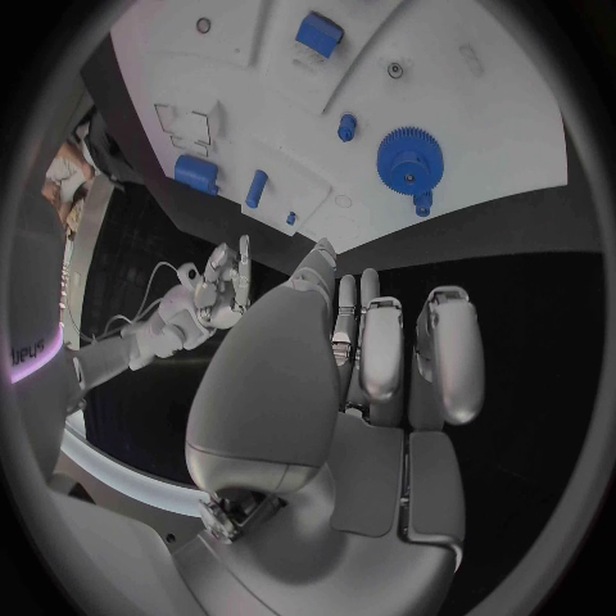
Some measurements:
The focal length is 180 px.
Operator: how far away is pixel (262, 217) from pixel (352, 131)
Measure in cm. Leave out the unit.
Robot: 20.9
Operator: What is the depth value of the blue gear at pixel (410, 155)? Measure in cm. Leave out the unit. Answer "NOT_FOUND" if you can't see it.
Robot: 10.4
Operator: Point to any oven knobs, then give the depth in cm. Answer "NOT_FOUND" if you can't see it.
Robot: NOT_FOUND
